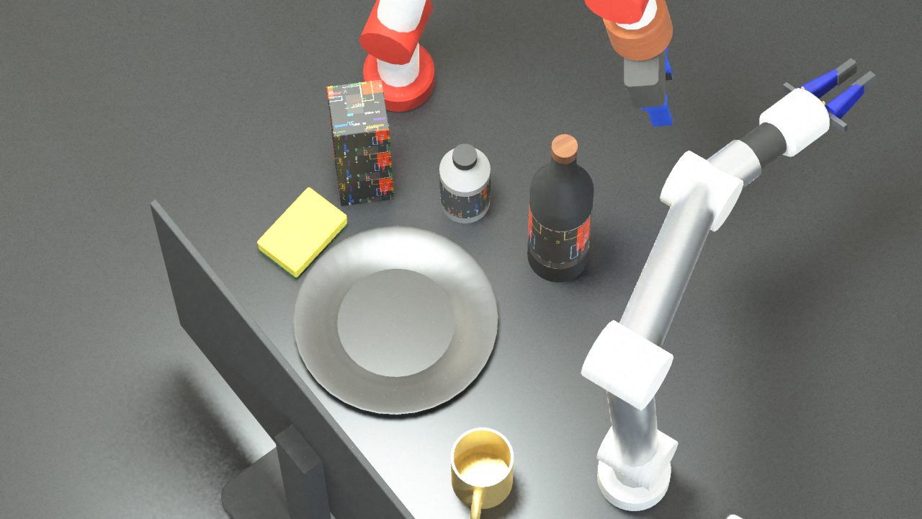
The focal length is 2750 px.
Can you tell how far the plate near <395, 320> is from the camera?
[A] 5.0 m
[B] 3.4 m
[C] 7.3 m
[D] 2.3 m
[B] 3.4 m
From the viewpoint of this shot, is the surface at <425, 351> under 2.1 m away?
[A] Yes
[B] No
[B] No
Depth of the bottle near <464, 184> from the viewer?
[A] 3.4 m
[B] 5.9 m
[A] 3.4 m
Q: distance between the mug near <482, 469> and the plate near <395, 320>? A rough figure will do.
0.2 m
Quick one: depth of the mug near <482, 469>?
[A] 12.2 m
[B] 3.3 m
[C] 6.3 m
[B] 3.3 m
